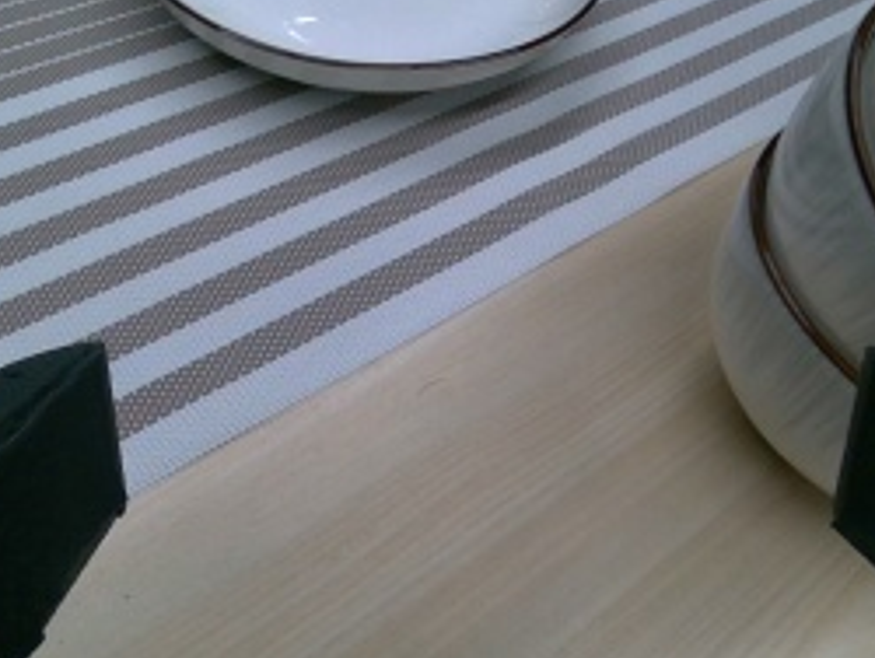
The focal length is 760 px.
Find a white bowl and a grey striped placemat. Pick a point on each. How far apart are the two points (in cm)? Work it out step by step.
White bowl: at (792, 386), depth ≈ 16.7 cm
Grey striped placemat: at (68, 183), depth ≈ 23.8 cm
Difference in the image plane ≈ 20.1 cm
Depth difference = 23.8 - 16.7 = 7.1 cm
Straight-line distance = √(difference in the image plane² + depth difference²) = √(20.1² + 7.1²) = 21.3 cm
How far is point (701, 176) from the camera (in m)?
0.271
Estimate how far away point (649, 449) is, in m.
0.208
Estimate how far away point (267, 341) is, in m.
0.214
